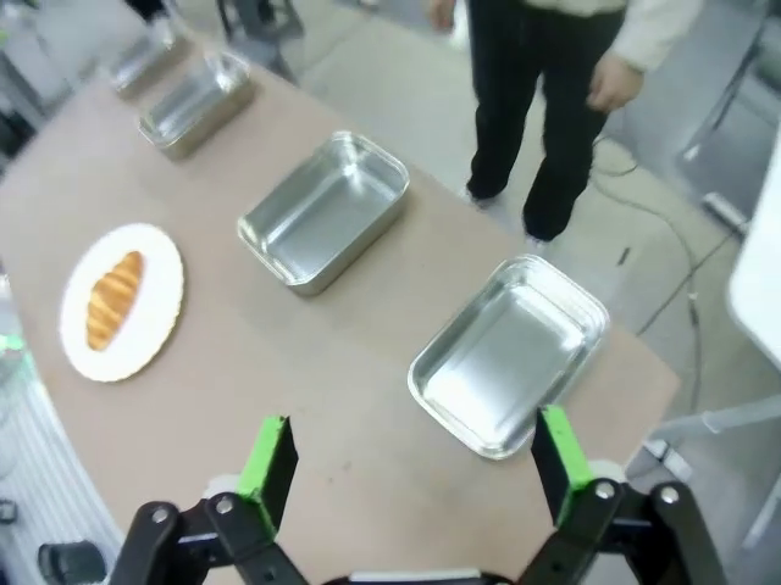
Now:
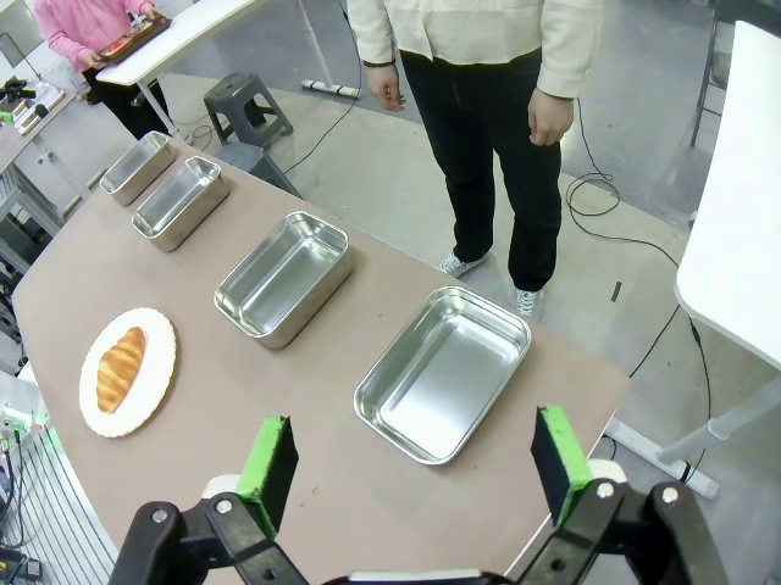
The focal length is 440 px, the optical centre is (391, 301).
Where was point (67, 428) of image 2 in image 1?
[48, 362]
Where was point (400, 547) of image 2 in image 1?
[438, 535]
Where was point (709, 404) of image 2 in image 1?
[697, 387]
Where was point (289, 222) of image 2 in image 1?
[334, 143]
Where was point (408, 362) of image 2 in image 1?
[464, 333]
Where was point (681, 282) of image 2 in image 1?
[736, 290]
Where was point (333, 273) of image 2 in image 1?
[386, 216]
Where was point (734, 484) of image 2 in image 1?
[705, 470]
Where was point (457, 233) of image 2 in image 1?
[474, 166]
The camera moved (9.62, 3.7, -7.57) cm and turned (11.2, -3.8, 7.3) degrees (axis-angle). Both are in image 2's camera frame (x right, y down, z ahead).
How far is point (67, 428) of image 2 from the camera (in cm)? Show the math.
Match in image 1: (48, 362)
Lens distortion: too large to triangulate
Estimated depth ≈ 58.9 cm
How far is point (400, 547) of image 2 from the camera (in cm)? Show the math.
Match in image 1: (438, 535)
Lens distortion: too large to triangulate
Estimated depth ≈ 41.5 cm
